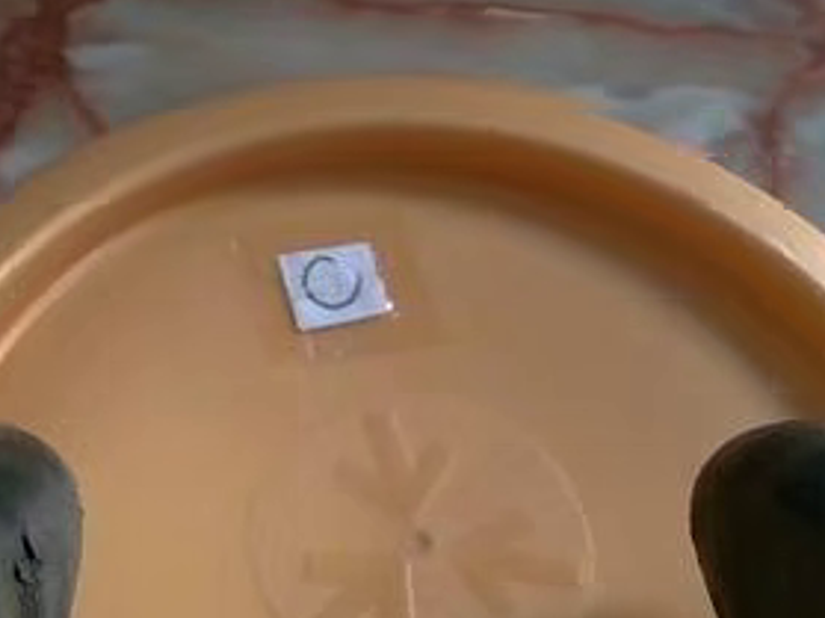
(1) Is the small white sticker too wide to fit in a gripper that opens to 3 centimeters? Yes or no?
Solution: No.
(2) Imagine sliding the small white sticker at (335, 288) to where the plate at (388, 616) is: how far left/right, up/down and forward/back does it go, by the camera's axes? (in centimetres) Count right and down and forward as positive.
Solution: [0.5, 3.6, -2.3]
